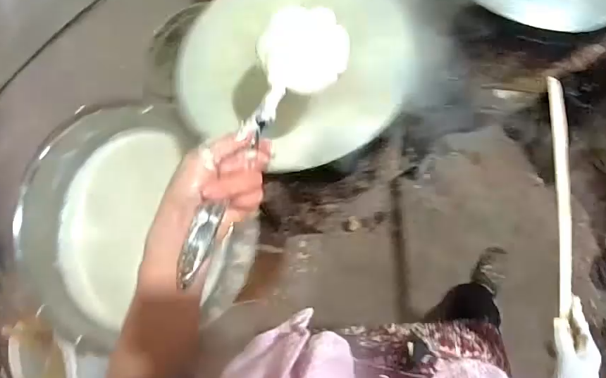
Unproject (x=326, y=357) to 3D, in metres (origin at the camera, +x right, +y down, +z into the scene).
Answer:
(0.014, 0.109, 0.266)

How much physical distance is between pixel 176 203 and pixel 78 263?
26.33 inches

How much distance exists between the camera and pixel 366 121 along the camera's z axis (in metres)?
0.624

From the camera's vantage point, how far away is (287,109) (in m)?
0.628

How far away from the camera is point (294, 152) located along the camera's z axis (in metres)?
0.632

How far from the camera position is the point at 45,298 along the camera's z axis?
0.786m

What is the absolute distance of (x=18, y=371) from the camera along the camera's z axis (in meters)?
0.942

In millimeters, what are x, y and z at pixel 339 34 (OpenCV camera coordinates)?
(36, -176, 468)

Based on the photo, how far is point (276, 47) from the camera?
46.4 centimetres

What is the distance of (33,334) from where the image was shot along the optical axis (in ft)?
2.984

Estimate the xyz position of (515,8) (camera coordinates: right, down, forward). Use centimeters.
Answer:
(34.2, -32.6, 63.5)

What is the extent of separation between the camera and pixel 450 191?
52.56 inches

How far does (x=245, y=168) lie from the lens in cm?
36.1

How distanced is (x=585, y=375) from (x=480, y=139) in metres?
1.001
